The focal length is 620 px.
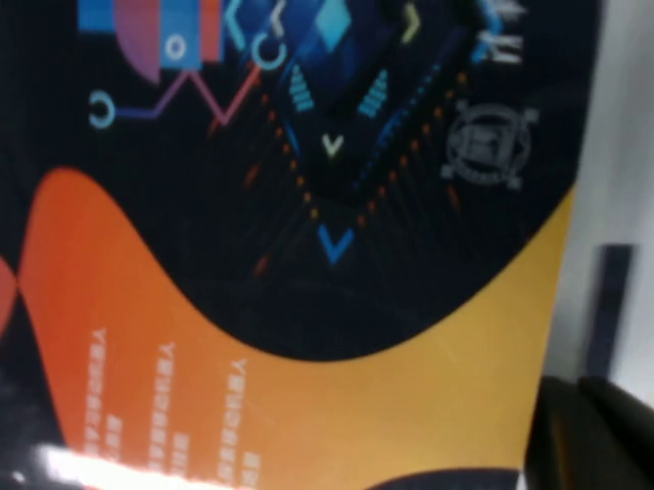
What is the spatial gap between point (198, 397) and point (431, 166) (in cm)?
6.0

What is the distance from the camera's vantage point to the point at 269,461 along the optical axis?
0.379 ft

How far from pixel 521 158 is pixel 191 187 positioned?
53 millimetres

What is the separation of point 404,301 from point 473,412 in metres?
0.023

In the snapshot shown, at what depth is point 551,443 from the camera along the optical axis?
9.8 centimetres

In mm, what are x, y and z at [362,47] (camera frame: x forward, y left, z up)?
(92, -5, 31)

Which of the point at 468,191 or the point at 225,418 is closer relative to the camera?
the point at 468,191

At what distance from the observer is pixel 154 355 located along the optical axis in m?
0.115

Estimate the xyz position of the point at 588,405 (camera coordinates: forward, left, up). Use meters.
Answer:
(0.102, -0.043, -0.024)

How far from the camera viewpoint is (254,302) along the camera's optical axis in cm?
10.8

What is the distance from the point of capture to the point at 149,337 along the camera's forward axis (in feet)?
0.375

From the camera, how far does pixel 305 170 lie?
0.325 feet

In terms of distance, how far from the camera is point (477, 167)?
93mm

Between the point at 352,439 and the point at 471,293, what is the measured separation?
0.114 feet

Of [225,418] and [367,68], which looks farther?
[225,418]

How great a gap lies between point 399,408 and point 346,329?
0.017 metres

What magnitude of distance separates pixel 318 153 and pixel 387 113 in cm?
1.2

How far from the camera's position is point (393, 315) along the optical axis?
103mm

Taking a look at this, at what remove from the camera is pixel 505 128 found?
0.091 meters

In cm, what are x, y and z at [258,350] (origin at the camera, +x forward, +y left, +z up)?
(11.0, 1.2, -1.6)
